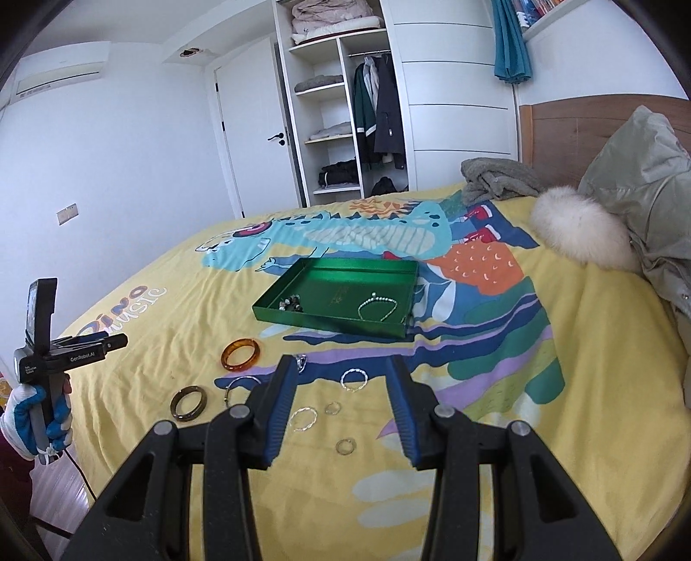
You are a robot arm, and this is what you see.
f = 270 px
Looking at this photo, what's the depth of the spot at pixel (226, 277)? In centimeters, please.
Approximately 71.3 centimeters.
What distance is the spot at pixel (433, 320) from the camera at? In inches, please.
Approximately 16.5 inches.
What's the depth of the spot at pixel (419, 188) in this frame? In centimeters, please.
Approximately 152.9 centimeters.
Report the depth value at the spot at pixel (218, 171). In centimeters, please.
Approximately 233.2 centimeters.
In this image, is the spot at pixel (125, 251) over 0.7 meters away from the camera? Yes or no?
Yes.
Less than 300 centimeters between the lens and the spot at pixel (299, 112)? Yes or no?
Yes.
